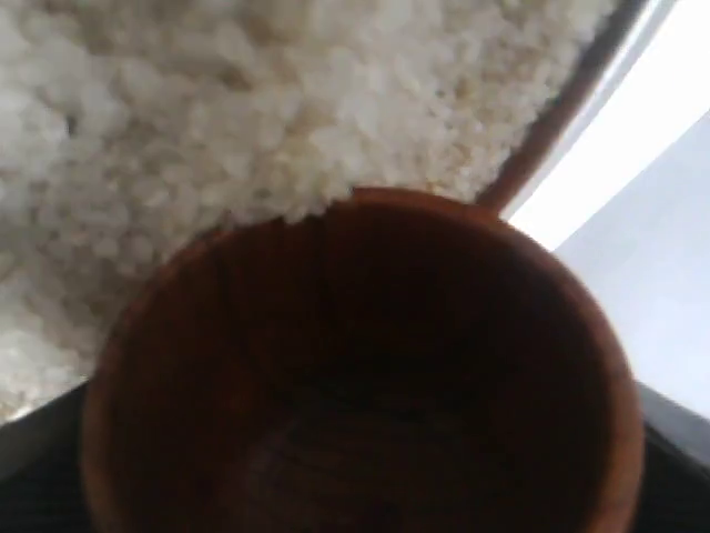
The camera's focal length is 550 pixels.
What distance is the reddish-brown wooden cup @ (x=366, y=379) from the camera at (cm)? 11.6 cm
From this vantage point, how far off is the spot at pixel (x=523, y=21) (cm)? 8.9 cm
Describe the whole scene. A dark reddish-brown, cup-like object with a round rim fills the lower middle of the view. Whitish, coarse grains cover the upper left, bordered by a brown edge on the right. Beyond that edge are a bright white strip and a plain pale grey area.
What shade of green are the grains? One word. White
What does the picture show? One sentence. A close-up of a round, reddish-brown cup-like object beside a mass of pale, coarse grains.
